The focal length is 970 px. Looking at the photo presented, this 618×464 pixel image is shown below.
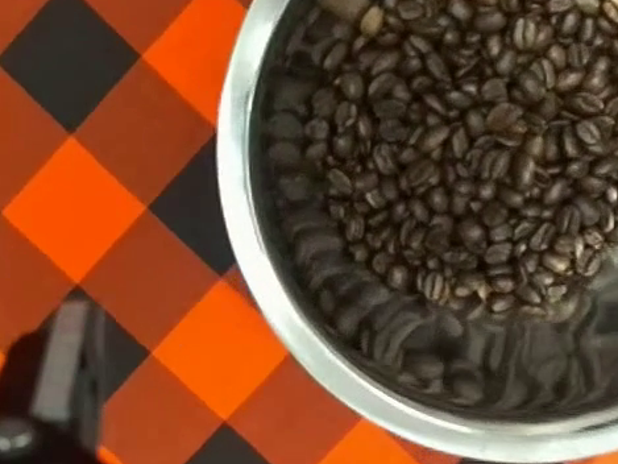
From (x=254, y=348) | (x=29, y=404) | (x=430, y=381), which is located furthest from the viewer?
(x=254, y=348)

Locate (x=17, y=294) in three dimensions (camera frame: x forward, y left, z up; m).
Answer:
(0.365, 0.113, -0.024)

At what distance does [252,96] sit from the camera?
293 mm

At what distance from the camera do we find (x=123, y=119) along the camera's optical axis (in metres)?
0.363

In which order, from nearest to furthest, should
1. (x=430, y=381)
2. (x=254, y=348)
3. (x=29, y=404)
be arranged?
1. (x=29, y=404)
2. (x=430, y=381)
3. (x=254, y=348)

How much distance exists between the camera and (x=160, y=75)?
0.362 meters

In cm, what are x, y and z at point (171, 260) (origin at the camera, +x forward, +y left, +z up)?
(37.2, 5.3, -1.1)

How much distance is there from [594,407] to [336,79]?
0.142 metres

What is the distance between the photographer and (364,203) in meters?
0.363

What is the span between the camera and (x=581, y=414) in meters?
0.324

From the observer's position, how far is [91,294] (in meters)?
0.369

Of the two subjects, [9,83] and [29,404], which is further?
[9,83]

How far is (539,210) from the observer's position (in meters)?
0.364

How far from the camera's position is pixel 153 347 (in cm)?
37.5

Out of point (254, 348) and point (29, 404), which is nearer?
point (29, 404)

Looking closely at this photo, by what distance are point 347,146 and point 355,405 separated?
9.8 cm

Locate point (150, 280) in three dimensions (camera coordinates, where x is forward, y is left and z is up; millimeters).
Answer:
(372, 62, -19)

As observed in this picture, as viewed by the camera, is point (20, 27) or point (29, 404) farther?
point (20, 27)

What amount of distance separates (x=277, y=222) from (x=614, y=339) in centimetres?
12.5

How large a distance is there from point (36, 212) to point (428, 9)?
164mm

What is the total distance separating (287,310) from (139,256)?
0.091 meters

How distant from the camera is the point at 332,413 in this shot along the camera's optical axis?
38.6cm
